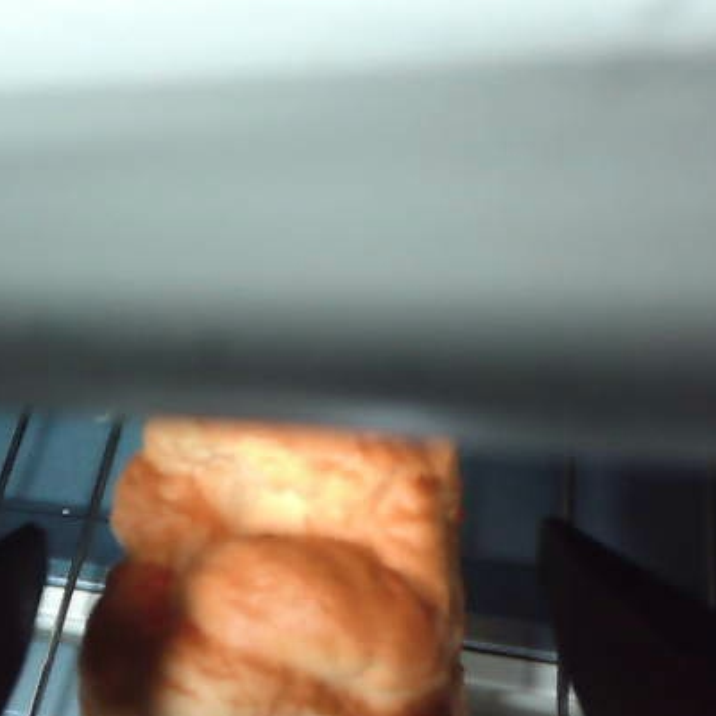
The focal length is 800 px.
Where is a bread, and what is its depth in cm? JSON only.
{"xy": [287, 627], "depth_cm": 9.7}
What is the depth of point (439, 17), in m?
0.106
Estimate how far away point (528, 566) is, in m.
0.189
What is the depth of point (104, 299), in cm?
11.6
